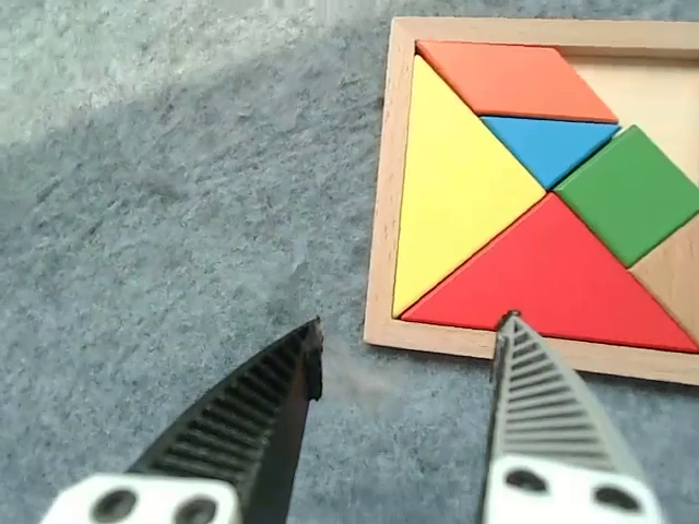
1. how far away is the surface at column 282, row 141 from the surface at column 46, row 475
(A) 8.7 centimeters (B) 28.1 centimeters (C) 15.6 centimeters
C
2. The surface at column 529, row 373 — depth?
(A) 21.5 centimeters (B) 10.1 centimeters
B
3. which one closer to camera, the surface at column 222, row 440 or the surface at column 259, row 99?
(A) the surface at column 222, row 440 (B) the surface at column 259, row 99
A
